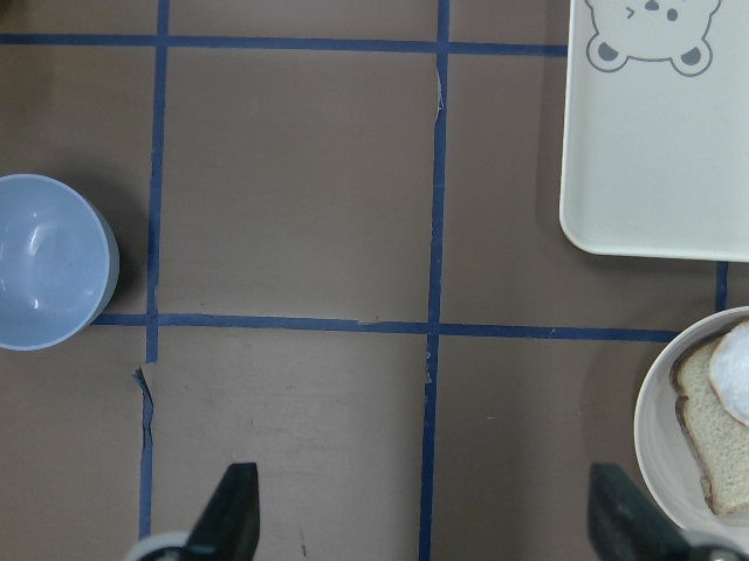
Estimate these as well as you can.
Q: If an object at the centre and the egg near 729,361 were listed from right to left, would the egg near 729,361 be listed before or after the centre object? Format: JSON
A: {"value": "before"}
Q: If a right-to-left scan line sweeps across the photo, does it pass the gripper before or after the bread near 716,437? Format: JSON
A: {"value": "after"}
Q: Should a hand pushing the egg near 729,361 toward the gripper rest on its left side, camera's view? Format: JSON
A: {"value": "no"}
